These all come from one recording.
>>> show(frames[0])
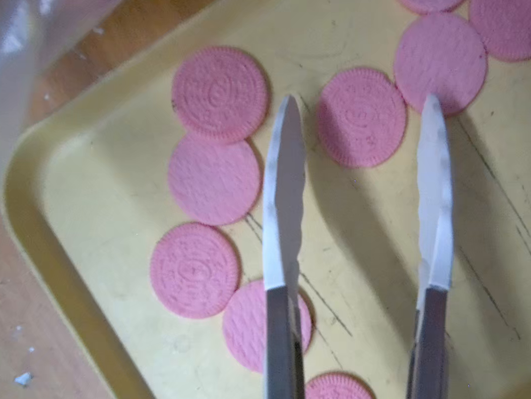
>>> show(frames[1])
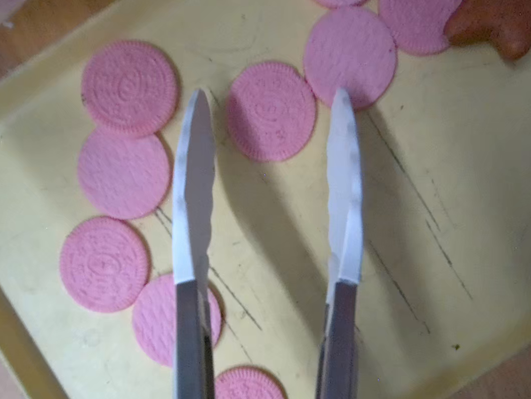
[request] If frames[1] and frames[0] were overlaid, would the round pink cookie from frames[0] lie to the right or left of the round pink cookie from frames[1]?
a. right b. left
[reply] a
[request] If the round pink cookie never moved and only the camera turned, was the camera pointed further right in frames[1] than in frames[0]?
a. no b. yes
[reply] b
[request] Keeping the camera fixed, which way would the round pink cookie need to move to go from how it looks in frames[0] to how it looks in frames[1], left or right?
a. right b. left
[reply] b
